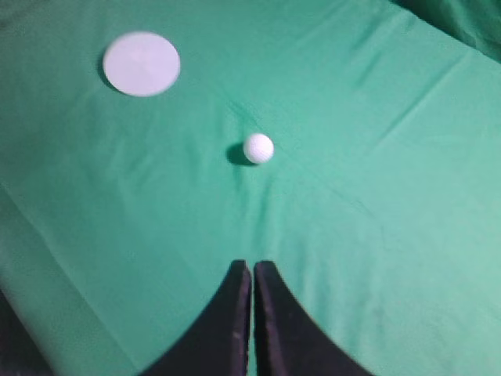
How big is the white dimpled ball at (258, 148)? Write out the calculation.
Real size ≈ 4.1 cm
Opposite edges: (258, 133), (258, 163)
Apparent size = 163 - 133 = 30 px
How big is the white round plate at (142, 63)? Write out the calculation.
Real size ≈ 12.3 cm
Opposite edges: (103, 64), (179, 64)
Apparent size = 179 - 103 = 76 px
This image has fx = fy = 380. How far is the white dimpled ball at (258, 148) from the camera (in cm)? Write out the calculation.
Depth = focal length · real size / apparent size = 380 · 4.1 / 30 = 51.9 cm
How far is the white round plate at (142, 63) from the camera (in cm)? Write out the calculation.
Depth = focal length · real size / apparent size = 380 · 12.3 / 76 = 61.5 cm
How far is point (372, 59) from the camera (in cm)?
63.6
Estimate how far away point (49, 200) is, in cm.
52.3
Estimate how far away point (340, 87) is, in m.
0.612
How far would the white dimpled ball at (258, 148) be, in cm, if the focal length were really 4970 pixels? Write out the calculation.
Depth = focal length · real size / apparent size = 4970 · 4.1 / 30 = 679.2 cm
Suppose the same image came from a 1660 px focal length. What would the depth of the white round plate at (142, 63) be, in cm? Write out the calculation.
Depth = focal length · real size / apparent size = 1660 · 12.3 / 76 = 268.7 cm
